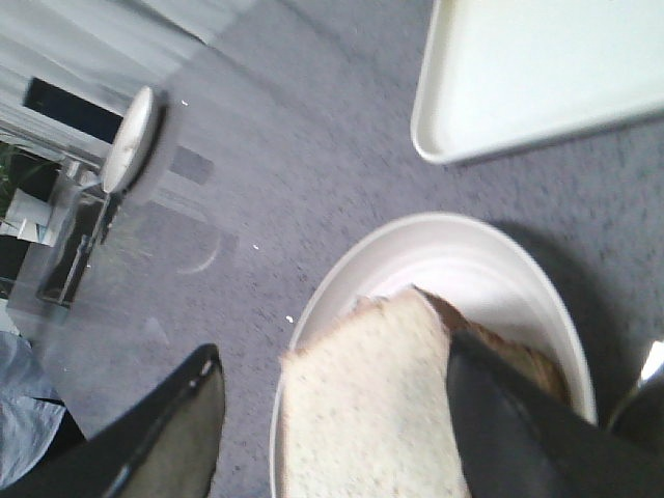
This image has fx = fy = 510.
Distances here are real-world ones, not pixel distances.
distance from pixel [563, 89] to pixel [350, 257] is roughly 146 mm
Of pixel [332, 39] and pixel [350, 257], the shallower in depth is pixel [350, 257].
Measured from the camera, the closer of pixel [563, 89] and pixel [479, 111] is pixel [563, 89].
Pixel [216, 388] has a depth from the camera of 103 mm.
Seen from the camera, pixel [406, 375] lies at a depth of 200 mm.
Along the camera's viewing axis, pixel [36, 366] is 1216 mm out.
